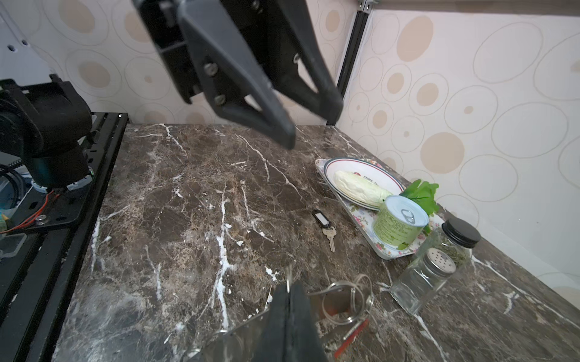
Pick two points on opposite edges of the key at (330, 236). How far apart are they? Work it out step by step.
True size ≈ 4.2 cm
Edges: (328, 228), (334, 251)
Size in pixels = √((334 - 328)² + (251 - 228)²) = 24 px
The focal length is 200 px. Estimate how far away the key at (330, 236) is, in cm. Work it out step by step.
Distance from the camera = focal length · true size / size in pixels = 200 · 4.2 / 24 = 35.0 cm
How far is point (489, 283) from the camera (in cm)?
35.4
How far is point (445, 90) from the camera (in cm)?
53.1
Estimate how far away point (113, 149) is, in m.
0.44
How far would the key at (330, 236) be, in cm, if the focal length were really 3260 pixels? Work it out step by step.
Distance from the camera = focal length · true size / size in pixels = 3260 · 4.2 / 24 = 570.5 cm
